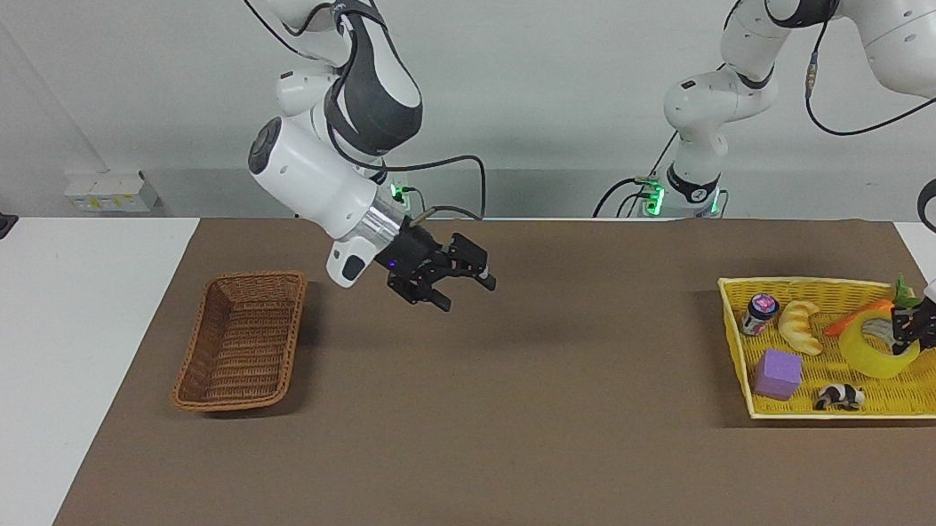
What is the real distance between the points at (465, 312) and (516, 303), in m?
0.104
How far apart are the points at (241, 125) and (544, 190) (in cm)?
102.7
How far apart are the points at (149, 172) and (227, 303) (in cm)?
117.4
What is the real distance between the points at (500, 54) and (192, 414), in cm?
124.5
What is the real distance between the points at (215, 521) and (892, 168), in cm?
226.6
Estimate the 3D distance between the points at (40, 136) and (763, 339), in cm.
220.6
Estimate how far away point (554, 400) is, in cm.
97.6
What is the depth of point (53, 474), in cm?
88.4
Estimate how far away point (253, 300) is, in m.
1.077
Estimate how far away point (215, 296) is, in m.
1.053
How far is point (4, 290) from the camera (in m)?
1.105
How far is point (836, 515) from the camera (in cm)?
86.2
